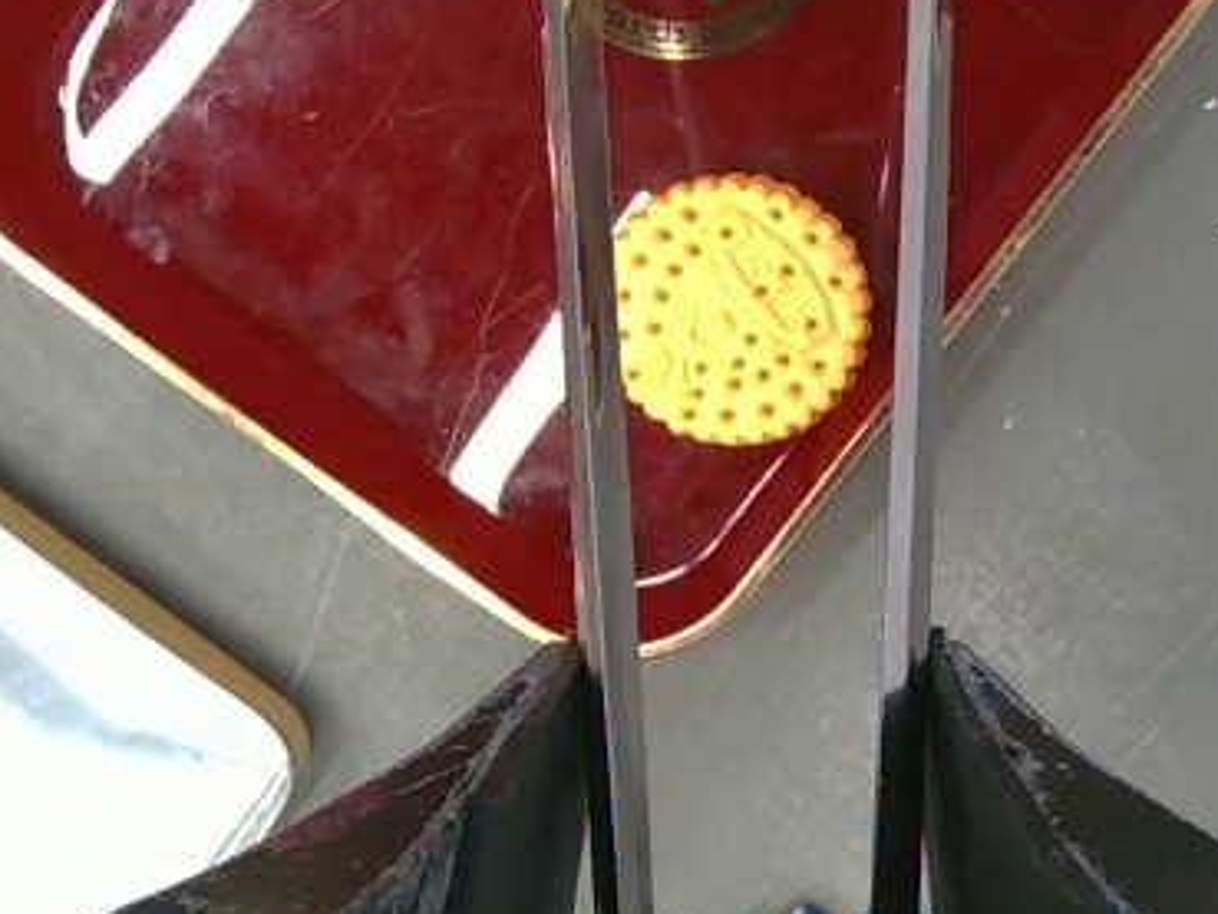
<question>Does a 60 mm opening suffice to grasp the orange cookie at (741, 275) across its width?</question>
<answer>yes</answer>
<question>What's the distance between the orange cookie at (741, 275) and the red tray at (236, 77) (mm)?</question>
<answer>99</answer>
